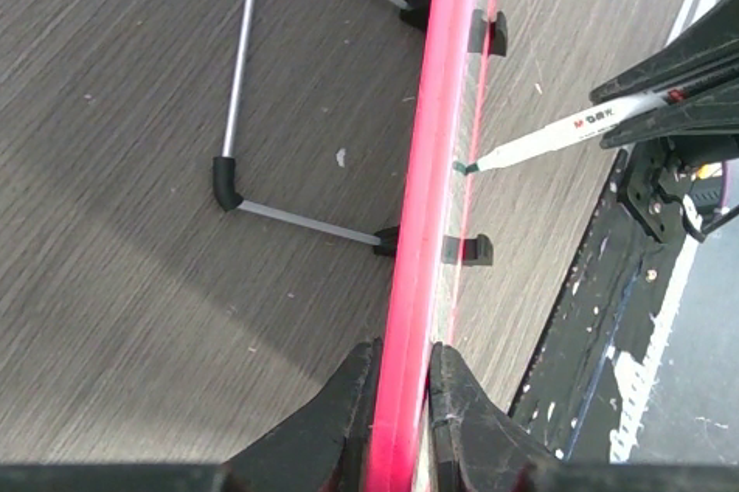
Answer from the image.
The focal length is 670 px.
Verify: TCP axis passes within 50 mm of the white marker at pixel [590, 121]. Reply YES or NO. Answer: NO
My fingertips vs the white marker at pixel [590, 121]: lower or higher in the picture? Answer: lower
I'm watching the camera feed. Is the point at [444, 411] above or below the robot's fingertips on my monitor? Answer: below
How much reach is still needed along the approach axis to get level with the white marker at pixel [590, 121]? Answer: approx. 12.5 cm
